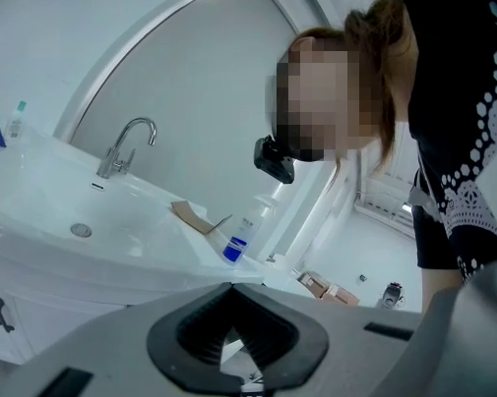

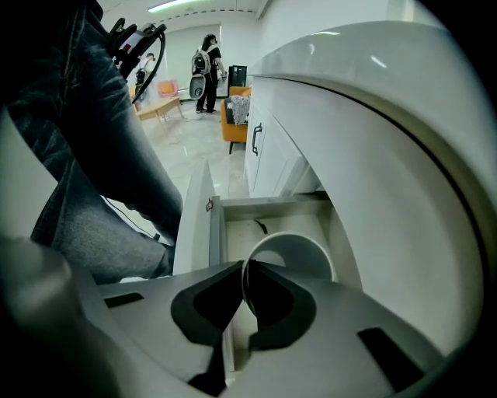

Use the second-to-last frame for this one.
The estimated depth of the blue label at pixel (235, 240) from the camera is 0.444 m.
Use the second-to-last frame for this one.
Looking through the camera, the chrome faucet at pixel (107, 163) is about 0.386 m away.
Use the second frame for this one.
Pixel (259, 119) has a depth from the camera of 0.396 m.
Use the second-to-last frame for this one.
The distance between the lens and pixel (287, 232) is 2.039 m.
